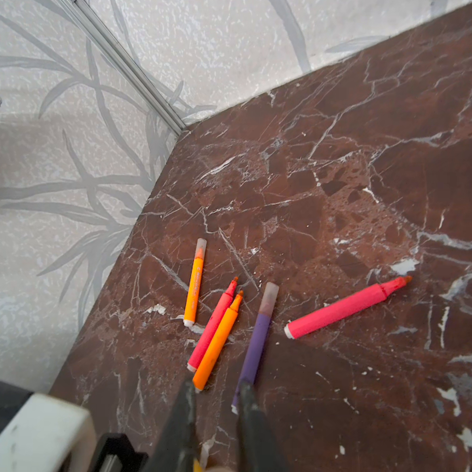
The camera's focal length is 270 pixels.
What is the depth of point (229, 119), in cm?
62.2
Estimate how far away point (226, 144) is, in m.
0.571
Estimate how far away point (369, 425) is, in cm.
21.1
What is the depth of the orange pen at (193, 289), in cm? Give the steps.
Physical span ≈ 13.4 cm
Edge pixels: (188, 326), (201, 238)
Apparent span = sqrt((201 - 188)^2 + (326 - 238)^2) = 89 px
Depth = focal length * physical span / apparent span = 270 * 13.4 / 89 = 40.7 cm
